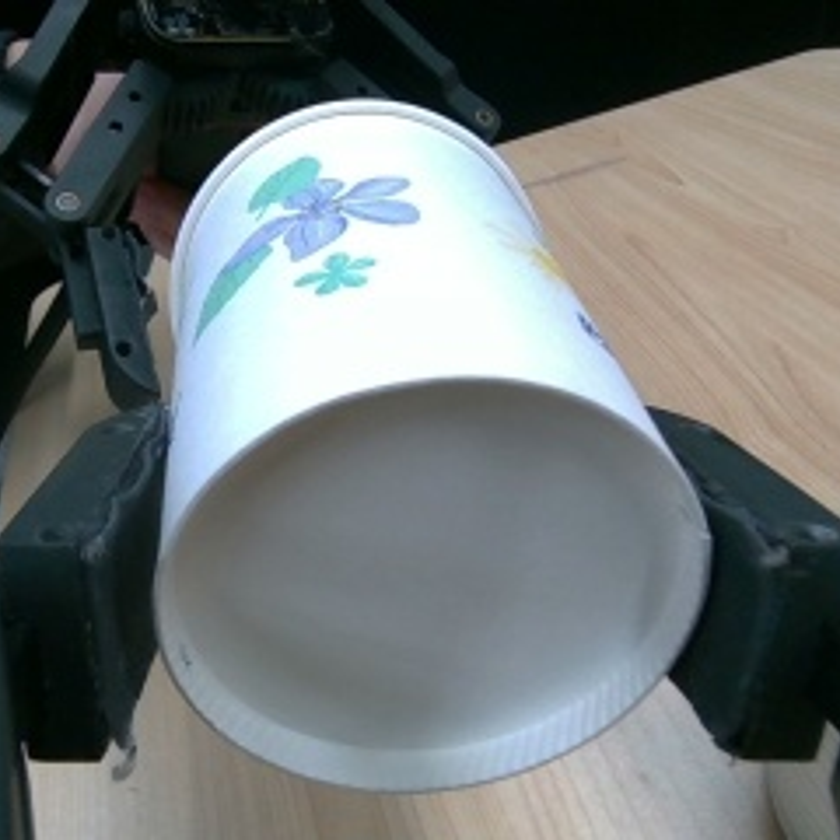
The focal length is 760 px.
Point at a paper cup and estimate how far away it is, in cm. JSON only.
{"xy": [432, 572], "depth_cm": 7.2}
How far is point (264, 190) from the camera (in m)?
0.096
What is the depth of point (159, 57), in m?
0.179
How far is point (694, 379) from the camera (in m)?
0.319
